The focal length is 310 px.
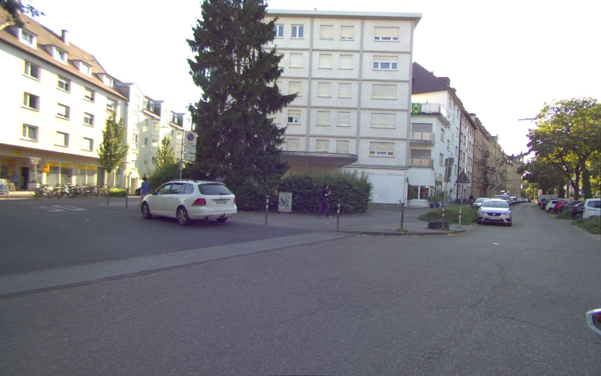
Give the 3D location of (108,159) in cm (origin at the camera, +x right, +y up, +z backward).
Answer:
(-2042, 316, -3235)

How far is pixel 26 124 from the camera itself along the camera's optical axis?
94.4 ft

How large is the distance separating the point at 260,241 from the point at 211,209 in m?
2.77

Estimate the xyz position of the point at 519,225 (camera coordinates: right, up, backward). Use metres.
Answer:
(11.28, -1.76, -16.03)

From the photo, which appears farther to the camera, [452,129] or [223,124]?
[452,129]

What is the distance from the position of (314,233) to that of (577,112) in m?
36.0

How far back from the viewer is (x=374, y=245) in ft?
26.6

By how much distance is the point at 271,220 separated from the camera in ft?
39.3

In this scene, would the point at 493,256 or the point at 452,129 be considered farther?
the point at 452,129

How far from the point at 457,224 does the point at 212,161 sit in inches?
504

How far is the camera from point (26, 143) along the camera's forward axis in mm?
28431

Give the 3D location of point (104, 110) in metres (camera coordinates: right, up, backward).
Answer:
(-24.97, 9.57, -38.70)

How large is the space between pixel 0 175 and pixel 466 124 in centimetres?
6520

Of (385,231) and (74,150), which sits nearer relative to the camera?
(385,231)

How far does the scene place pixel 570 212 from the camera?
23.0 metres

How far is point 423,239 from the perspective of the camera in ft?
31.2

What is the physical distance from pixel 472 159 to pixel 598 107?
33359 mm

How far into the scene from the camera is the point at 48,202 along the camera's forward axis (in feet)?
57.3

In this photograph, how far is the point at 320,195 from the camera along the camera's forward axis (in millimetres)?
15499

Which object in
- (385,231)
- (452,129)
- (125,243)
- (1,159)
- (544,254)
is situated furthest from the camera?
(452,129)

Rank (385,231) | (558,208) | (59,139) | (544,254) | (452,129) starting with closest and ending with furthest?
1. (544,254)
2. (385,231)
3. (558,208)
4. (59,139)
5. (452,129)

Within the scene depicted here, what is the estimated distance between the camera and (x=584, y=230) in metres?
14.1

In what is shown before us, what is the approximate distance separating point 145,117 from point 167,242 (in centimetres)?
4803
